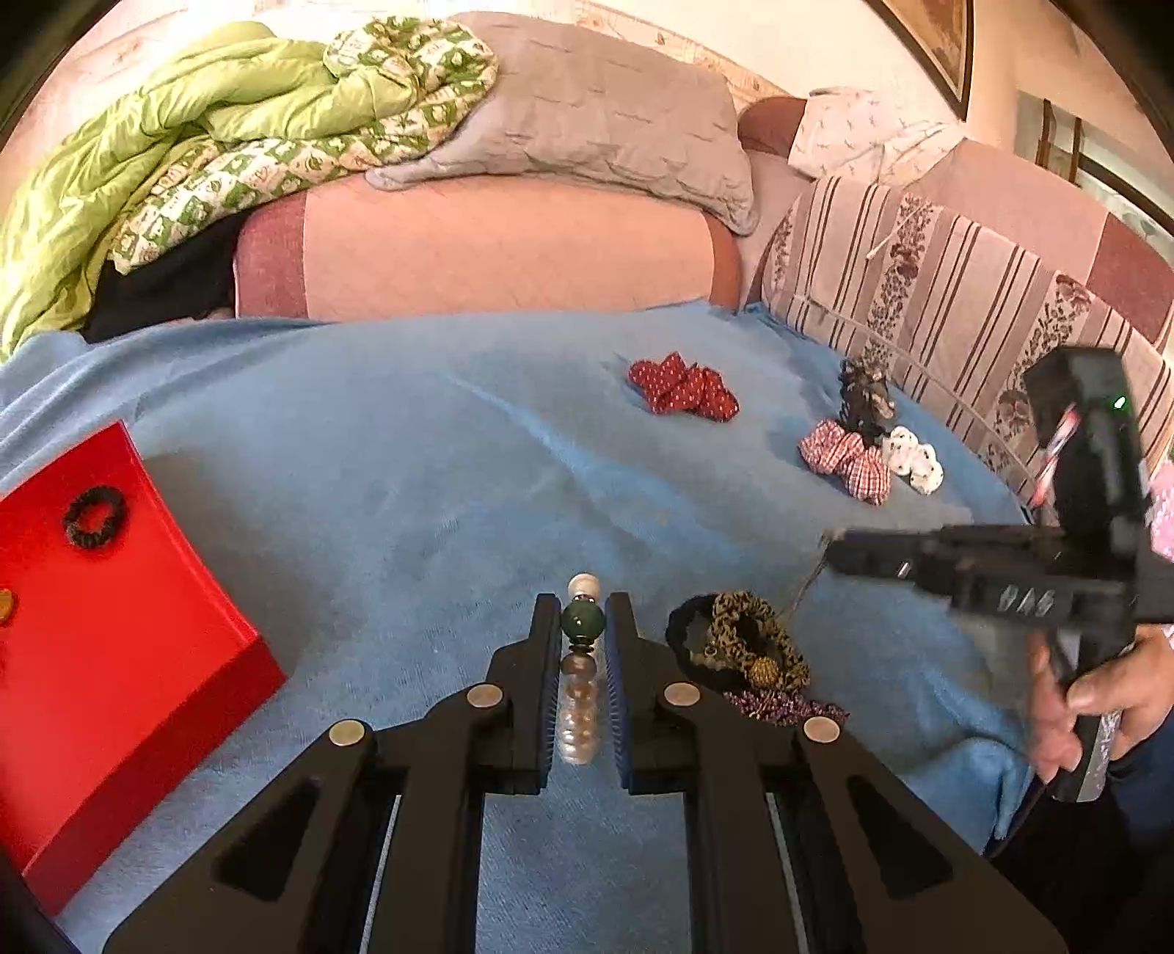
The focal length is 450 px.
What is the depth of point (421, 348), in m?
0.405
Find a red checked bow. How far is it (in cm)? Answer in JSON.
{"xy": [844, 456], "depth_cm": 34.1}
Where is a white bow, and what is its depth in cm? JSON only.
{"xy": [909, 459], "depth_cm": 37.1}
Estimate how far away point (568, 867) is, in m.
0.114
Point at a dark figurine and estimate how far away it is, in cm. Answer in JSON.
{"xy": [866, 392], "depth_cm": 46.3}
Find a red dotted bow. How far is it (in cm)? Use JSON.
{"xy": [683, 388], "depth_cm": 36.9}
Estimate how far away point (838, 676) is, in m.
0.195
